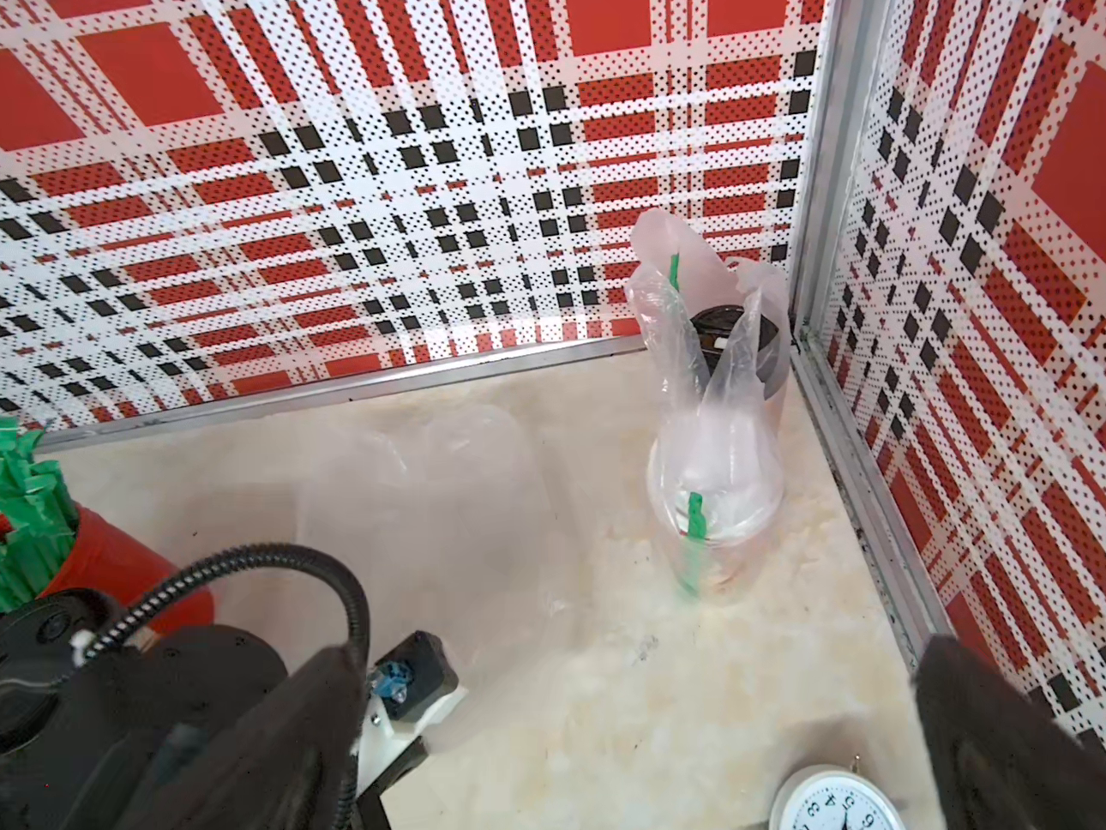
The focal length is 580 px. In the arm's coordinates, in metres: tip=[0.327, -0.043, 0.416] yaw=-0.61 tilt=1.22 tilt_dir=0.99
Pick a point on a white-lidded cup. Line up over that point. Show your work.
White-lidded cup: at (719, 515)
Spot straight below the gripper: below the image
Offset right in the image ≈ 0.038 m
Offset up in the image ≈ 0.141 m
Image right, in the arm's axes = (cos(yaw), sin(yaw)) = (cos(-0.61), sin(-0.61)) = (0.820, -0.573)
Image up, in the arm's axes = (-sin(yaw), cos(yaw)) = (0.573, 0.820)
Move = offset right × image right + offset up × image up = 0.038 × (0.820, -0.573) + 0.141 × (0.573, 0.820) = (0.112, 0.094) m
Goal = tip + move = (0.327, -0.043) + (0.112, 0.094) = (0.439, 0.051) m
Length of the move = √(0.112² + 0.094²) = 0.146 m
Lined up before the move (within 0.02 m)? 0.146 ≥ 0.02, so no
